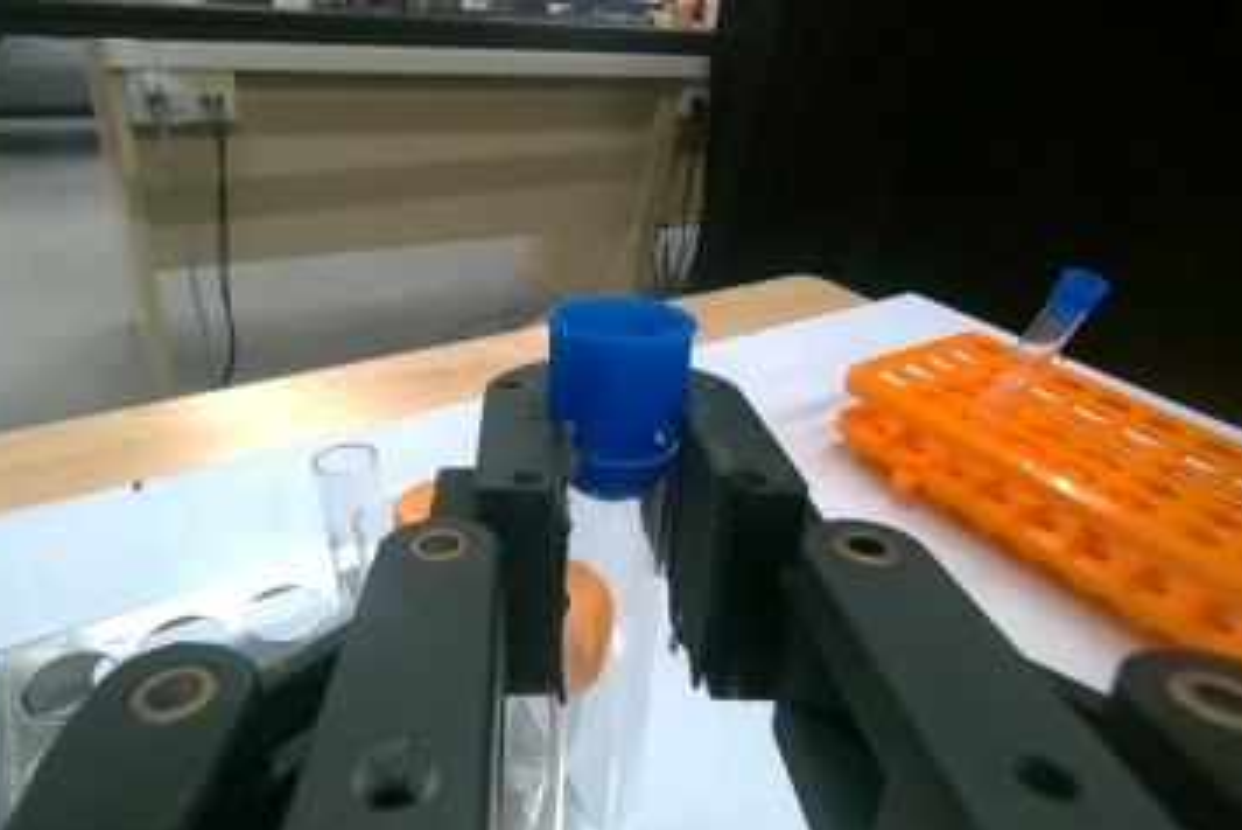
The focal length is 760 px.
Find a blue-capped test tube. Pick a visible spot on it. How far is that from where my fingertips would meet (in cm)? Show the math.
Where the fingertips would meet: pixel (595, 433), depth ≈ 11.2 cm
Blue-capped test tube: pixel (1082, 288), depth ≈ 30.0 cm
Ahead = object depth − fingertip depth = 30.0 − 11.2 = 18.8 cm
Right of the fingertips ≈ 21.2 cm
Down from the fingertips ≈ -5.4 cm
Straight-line distance = √(ahead² + right² + down²) = √(18.8² + 21.2² + (-5.4)²) = 28.8 cm
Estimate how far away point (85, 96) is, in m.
3.363
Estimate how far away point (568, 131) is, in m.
1.703
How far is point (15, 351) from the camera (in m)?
1.796
